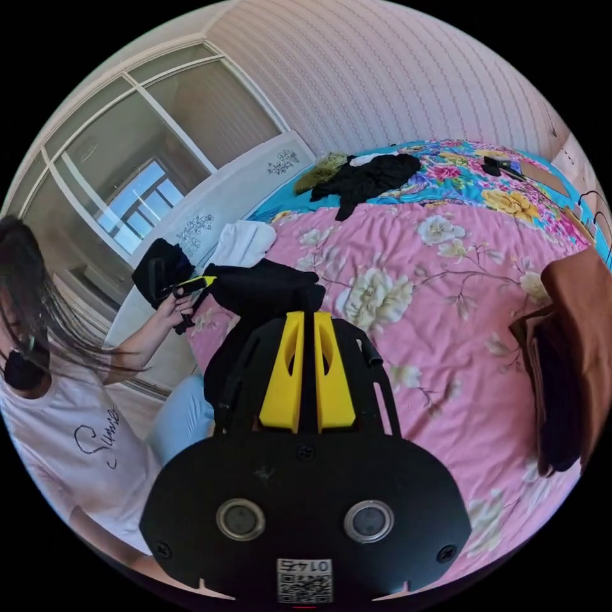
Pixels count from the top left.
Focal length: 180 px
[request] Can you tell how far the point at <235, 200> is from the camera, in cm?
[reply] Close to 114.5 centimeters.
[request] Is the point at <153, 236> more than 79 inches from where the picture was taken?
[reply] No
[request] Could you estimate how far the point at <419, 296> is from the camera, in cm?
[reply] Its depth is about 29.2 centimeters.
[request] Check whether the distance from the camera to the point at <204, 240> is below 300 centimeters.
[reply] Yes
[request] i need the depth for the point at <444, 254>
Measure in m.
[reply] I'd estimate 0.297 meters.
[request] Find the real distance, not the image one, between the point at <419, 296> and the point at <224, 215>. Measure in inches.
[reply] I get 53.6 inches.
